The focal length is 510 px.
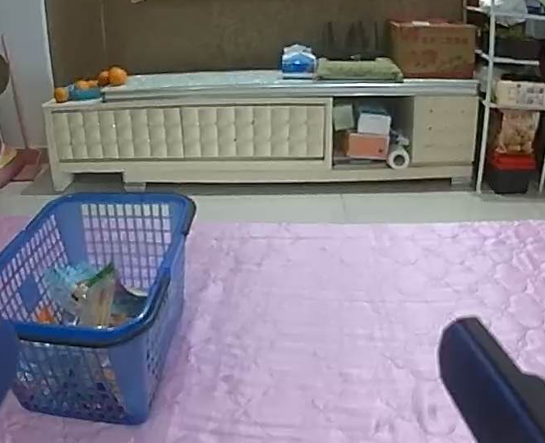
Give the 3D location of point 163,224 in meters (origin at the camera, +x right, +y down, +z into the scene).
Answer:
(-0.124, 0.005, 0.563)

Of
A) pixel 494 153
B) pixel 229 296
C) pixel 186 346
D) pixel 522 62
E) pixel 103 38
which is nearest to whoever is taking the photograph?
pixel 186 346

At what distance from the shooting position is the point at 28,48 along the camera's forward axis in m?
1.982

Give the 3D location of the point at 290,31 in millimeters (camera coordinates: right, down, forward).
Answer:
(83, -775, 1963)

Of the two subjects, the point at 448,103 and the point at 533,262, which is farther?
the point at 448,103

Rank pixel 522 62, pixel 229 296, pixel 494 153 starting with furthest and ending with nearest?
pixel 494 153 → pixel 522 62 → pixel 229 296

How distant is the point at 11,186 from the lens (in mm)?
1993

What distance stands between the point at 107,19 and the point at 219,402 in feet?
6.411

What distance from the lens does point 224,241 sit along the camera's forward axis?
71.2 cm

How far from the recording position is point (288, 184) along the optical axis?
76.11 inches

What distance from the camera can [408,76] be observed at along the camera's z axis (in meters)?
1.777

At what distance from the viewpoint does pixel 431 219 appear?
66.56 inches

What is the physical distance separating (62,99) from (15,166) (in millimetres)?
519

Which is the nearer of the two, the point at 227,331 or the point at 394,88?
the point at 227,331

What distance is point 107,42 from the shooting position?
6.585ft

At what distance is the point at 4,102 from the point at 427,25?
6.191ft

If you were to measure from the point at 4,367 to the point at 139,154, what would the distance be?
1845 mm

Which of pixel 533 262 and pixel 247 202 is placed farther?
pixel 247 202

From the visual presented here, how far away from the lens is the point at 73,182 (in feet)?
6.501

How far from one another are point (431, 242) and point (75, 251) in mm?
476

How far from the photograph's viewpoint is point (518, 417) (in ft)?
0.267

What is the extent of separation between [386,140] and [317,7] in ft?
2.026

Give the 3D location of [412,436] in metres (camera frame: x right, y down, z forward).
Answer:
(0.122, 0.185, 0.394)
